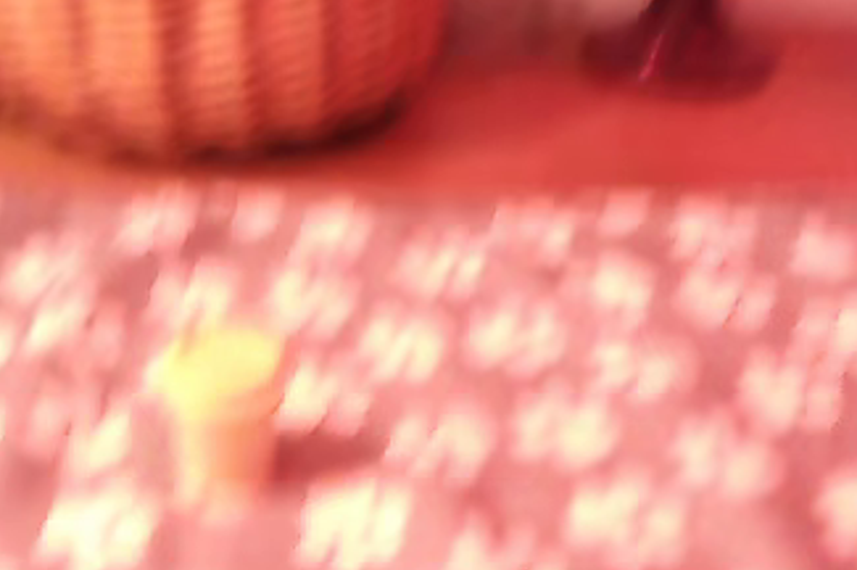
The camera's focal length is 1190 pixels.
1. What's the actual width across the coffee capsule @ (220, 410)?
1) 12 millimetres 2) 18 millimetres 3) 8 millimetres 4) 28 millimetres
4) 28 millimetres
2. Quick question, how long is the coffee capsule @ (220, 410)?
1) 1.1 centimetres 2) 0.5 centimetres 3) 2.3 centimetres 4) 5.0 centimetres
4) 5.0 centimetres
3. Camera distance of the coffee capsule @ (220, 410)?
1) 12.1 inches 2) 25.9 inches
1) 12.1 inches
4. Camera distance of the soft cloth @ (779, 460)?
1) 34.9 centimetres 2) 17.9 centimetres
1) 34.9 centimetres
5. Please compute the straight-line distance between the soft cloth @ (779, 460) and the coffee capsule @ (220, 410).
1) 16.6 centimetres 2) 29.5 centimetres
1) 16.6 centimetres
